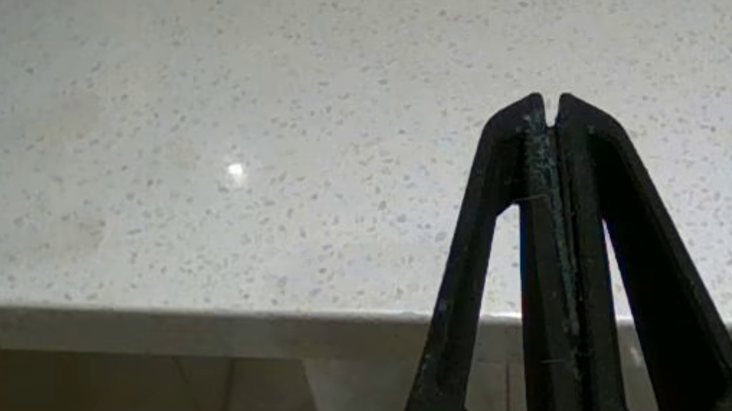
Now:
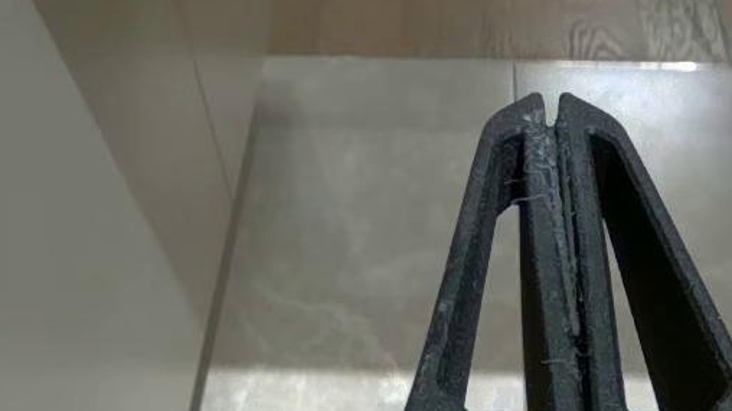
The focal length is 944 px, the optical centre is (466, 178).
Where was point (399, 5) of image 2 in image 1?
hidden
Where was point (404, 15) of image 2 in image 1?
hidden
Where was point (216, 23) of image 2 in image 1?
hidden
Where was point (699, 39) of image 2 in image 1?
hidden
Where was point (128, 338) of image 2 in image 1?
out of view
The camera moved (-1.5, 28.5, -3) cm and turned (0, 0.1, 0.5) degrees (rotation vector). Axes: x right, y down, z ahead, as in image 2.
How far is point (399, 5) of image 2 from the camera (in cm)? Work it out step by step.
Match in image 1: hidden, so can't triangulate
Depth by eye ~ 156.0 cm
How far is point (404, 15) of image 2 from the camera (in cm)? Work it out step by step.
Match in image 1: hidden, so can't triangulate
Depth by eye ~ 154.4 cm
